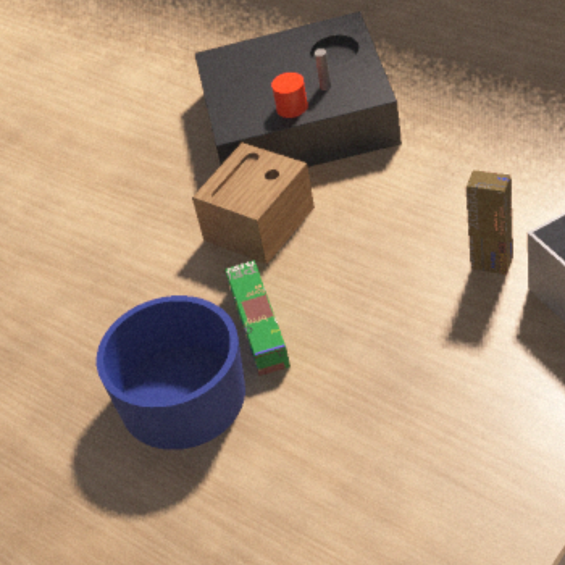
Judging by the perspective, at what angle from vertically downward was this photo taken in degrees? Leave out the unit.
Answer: 44
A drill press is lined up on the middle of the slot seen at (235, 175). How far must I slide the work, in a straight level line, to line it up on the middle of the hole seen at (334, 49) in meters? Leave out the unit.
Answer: 0.152
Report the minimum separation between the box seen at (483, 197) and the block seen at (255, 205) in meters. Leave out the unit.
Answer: 0.125
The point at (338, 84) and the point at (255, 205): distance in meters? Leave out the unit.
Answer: 0.137
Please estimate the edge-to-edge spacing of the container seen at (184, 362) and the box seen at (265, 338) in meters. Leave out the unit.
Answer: 0.009
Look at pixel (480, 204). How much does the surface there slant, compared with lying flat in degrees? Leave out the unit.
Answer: 90
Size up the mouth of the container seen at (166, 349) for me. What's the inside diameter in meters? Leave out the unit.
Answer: 0.081
